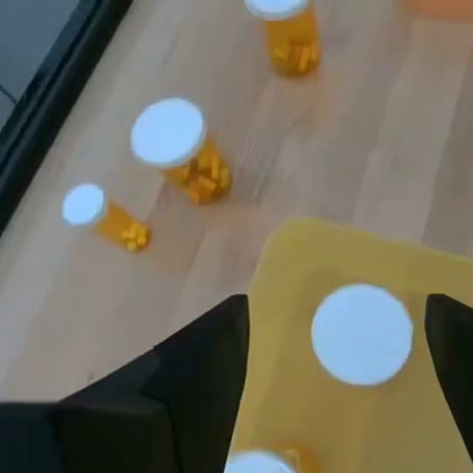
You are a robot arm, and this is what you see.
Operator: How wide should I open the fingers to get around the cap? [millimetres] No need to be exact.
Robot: 44 millimetres
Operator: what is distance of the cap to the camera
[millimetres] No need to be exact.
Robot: 188 millimetres
